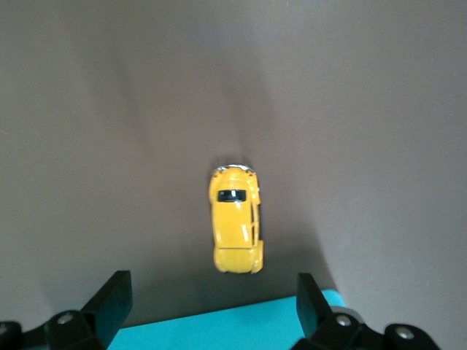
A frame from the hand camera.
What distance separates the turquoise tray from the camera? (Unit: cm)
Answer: Around 27.2 centimetres.
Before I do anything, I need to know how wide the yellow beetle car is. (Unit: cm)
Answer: Close to 4.4 centimetres.
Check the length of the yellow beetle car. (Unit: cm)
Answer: 10.4 centimetres, roughly.
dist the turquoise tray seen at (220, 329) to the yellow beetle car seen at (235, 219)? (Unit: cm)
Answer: roughly 11.3 centimetres
